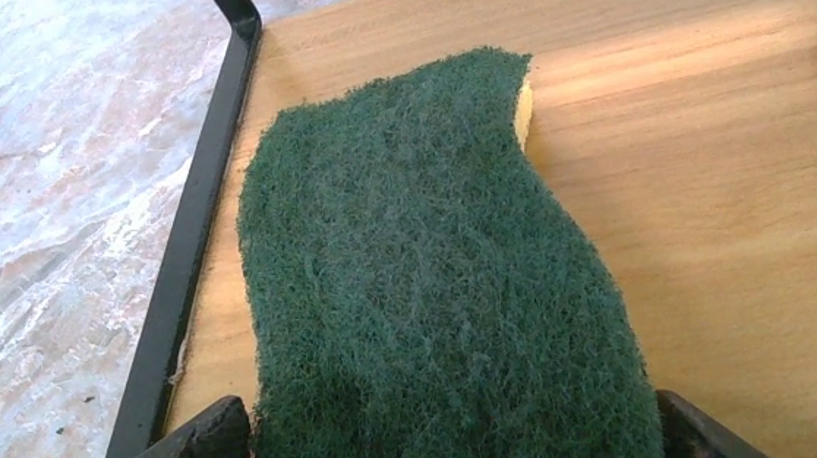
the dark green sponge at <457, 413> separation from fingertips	4 millimeters
